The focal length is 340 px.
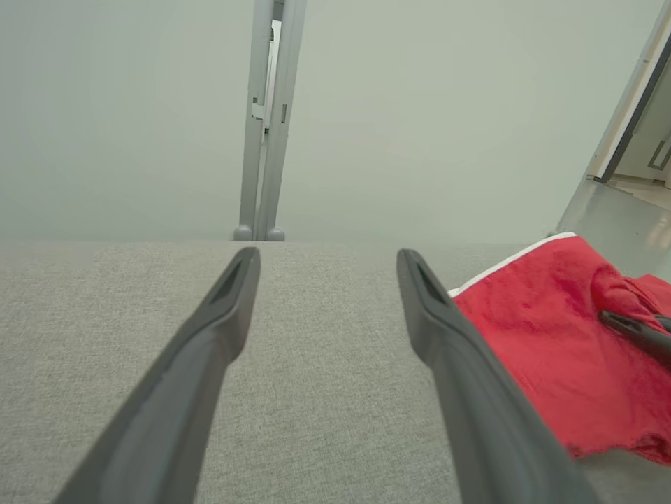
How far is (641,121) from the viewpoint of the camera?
3613mm

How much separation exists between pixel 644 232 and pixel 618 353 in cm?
322.2

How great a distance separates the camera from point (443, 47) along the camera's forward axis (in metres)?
0.690

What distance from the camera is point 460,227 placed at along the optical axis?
3.167ft

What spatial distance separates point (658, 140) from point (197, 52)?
5116mm

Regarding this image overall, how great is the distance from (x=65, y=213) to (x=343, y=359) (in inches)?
24.40

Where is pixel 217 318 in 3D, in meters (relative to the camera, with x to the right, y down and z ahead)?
(-0.027, 0.015, 0.077)

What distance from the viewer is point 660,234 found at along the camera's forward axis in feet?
8.771

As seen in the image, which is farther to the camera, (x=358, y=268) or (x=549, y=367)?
(x=358, y=268)

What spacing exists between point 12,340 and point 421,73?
0.764 meters

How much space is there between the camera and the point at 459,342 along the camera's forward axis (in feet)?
0.245

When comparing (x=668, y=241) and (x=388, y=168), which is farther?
(x=668, y=241)

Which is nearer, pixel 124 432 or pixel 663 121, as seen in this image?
pixel 124 432

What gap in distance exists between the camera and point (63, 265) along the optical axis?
0.992ft

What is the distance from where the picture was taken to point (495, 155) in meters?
0.881

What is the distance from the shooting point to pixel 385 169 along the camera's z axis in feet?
2.572

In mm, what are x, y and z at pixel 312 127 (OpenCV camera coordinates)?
(-45, -249, 675)
